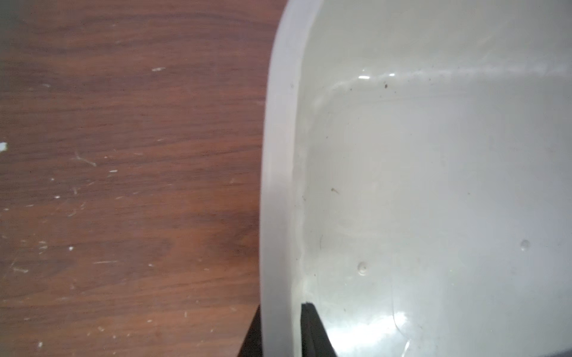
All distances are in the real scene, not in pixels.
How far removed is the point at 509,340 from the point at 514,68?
16.5 cm

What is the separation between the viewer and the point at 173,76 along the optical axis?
0.395 feet

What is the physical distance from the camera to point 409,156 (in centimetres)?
12.6

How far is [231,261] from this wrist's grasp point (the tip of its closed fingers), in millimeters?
46

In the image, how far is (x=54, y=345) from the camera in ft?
0.376

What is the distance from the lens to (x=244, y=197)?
0.412 feet

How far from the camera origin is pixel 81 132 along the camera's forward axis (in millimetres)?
115

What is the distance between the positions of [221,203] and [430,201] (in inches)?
5.20

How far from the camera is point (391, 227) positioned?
0.128m

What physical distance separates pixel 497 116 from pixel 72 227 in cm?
26.8

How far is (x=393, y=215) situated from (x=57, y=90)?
210 mm

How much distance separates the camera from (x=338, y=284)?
0.419ft

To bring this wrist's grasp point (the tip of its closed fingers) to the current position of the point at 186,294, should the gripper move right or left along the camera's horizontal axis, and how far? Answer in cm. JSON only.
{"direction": "left", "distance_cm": 6.1}

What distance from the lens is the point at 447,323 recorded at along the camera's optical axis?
130 mm

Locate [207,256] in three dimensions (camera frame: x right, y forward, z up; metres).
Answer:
(-0.048, 0.123, -0.039)

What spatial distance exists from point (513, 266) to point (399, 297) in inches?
3.09

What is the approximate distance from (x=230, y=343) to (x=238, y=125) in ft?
0.419

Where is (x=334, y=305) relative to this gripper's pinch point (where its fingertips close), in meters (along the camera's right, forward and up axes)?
(0.031, 0.032, -0.019)

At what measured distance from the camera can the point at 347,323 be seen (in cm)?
12.7

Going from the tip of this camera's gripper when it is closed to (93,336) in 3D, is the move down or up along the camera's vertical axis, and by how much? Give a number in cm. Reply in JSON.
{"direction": "down", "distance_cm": 3.1}

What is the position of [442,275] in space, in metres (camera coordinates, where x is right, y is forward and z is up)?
(0.101, 0.129, -0.052)

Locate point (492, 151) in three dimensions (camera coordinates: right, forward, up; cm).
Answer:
(13.2, 12.7, 2.3)
